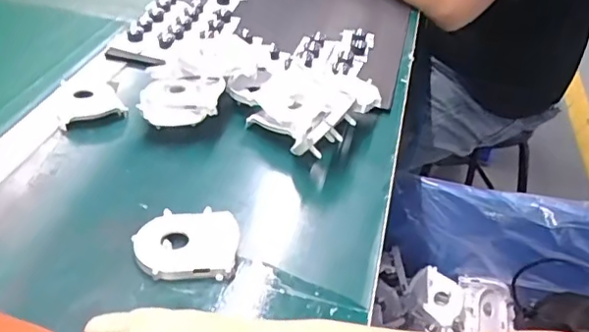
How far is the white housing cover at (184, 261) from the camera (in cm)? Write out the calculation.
Edge pixels: (131, 240), (239, 240)
Actual size ≈ 8.9 cm
Apparent size = 239 - 131 = 108 px
Focal length ≈ 570 px
Distance from the camera = focal length * actual size / apparent size = 570 * 8.9 / 108 = 47.0 cm
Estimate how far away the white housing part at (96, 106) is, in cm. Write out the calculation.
Edge pixels: (58, 125), (128, 109)
Actual size ≈ 8.0 cm
Apparent size = sqrt((128 - 58)^2 + (125 - 109)^2) = 72 px
Distance from the camera = focal length * actual size / apparent size = 570 * 8.0 / 72 = 63.3 cm
